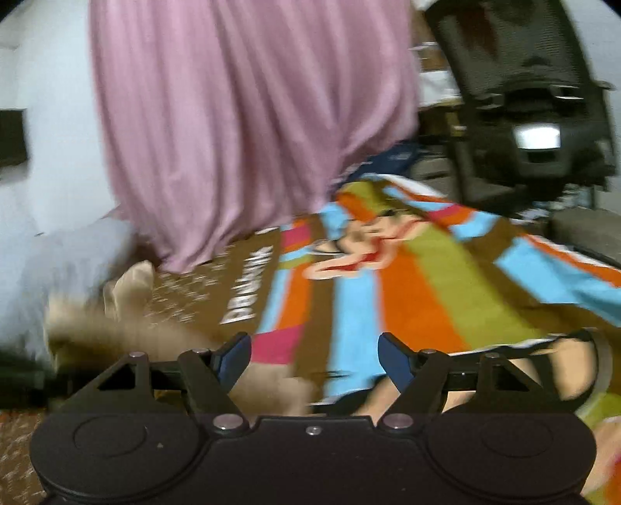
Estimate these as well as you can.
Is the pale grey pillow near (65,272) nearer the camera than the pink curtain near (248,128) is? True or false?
True

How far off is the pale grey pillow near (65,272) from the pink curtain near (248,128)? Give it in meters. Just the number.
0.964

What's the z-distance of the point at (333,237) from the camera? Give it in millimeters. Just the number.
833

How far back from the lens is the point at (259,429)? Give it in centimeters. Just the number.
5.3

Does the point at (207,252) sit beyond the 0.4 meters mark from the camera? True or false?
True

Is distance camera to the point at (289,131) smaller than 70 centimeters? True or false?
False

